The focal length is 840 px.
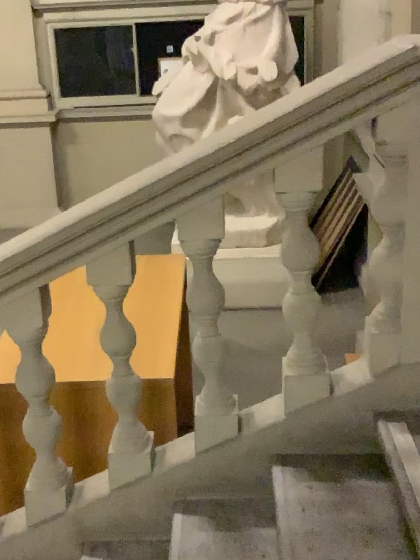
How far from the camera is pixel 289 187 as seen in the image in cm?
232

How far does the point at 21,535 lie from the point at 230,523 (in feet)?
2.32

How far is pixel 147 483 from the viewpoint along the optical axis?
8.53ft

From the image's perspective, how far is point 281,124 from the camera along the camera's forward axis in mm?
2206

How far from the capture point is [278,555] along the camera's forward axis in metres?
2.10

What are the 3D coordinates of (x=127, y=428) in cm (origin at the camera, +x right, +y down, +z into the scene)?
(-26, 46, 263)

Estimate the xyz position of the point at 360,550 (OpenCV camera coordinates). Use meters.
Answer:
(0.37, 0.66, 2.09)

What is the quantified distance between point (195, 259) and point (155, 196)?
0.76ft

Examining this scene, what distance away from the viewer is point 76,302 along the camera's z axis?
3.60m

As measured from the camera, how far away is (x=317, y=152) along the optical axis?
2275mm

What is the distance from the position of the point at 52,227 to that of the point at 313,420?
952mm

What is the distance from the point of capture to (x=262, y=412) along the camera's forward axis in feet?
8.44

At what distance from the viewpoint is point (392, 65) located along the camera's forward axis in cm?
217

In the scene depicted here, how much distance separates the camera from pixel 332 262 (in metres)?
2.42

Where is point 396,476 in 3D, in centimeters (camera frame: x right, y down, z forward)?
(48, 51, 220)
